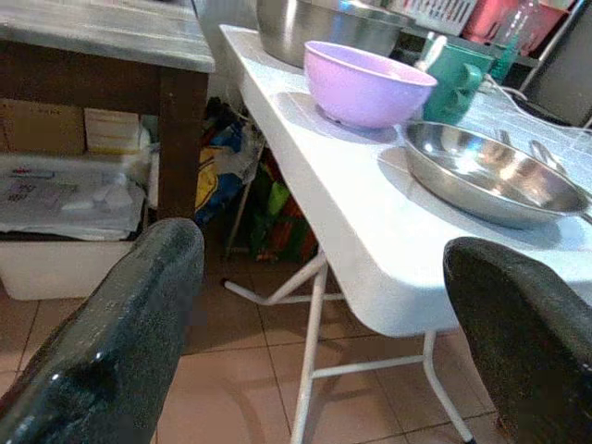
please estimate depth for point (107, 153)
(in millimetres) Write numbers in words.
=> one thousand fifty-two millimetres
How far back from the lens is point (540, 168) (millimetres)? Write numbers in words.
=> three hundred fifty-six millimetres
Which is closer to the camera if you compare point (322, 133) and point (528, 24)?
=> point (322, 133)
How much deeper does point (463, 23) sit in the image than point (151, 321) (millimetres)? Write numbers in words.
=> eight hundred sixty-two millimetres
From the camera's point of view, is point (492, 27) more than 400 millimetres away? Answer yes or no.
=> yes
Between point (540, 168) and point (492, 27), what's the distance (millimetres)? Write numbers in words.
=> seven hundred eighty-two millimetres
